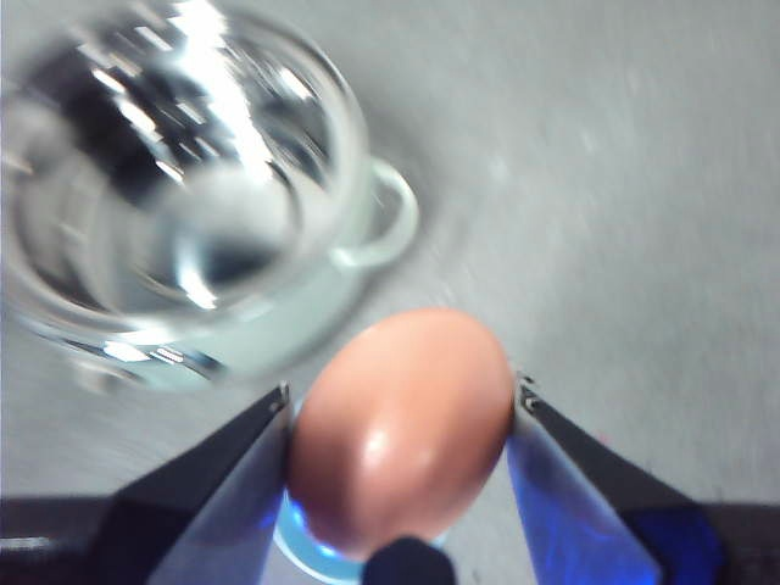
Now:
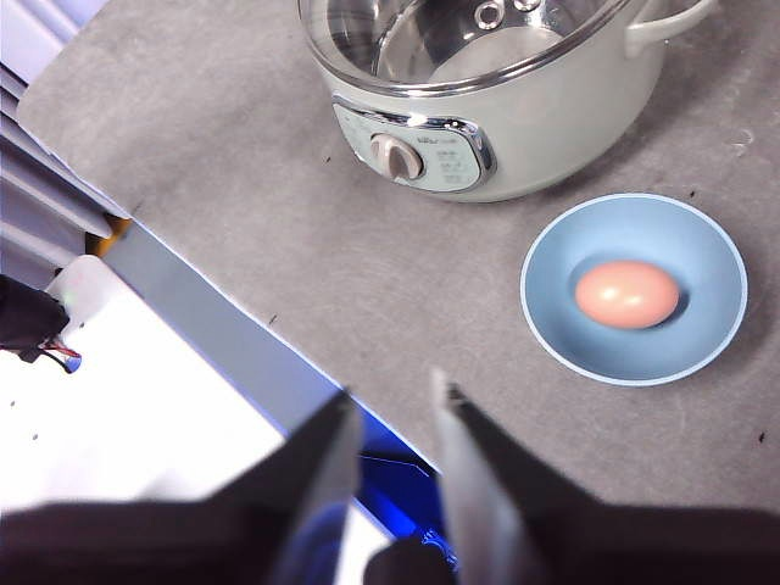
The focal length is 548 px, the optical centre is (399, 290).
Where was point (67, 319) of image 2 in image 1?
out of view
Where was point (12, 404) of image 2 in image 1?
out of view
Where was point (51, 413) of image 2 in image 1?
out of view
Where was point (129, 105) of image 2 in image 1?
out of view
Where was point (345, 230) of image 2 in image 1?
[63, 416]
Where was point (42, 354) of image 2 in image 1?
out of view
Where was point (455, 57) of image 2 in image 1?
[173, 208]
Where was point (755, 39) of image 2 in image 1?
[450, 197]
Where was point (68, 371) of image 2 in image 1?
out of view
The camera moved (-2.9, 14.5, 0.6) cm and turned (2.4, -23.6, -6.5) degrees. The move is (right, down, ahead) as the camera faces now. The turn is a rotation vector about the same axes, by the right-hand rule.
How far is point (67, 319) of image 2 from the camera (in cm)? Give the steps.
Match in image 1: out of view, so can't triangulate
Depth ~ 54.1 cm
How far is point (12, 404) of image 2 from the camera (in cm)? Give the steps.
Match in image 1: out of view, so can't triangulate
Depth ~ 52.7 cm
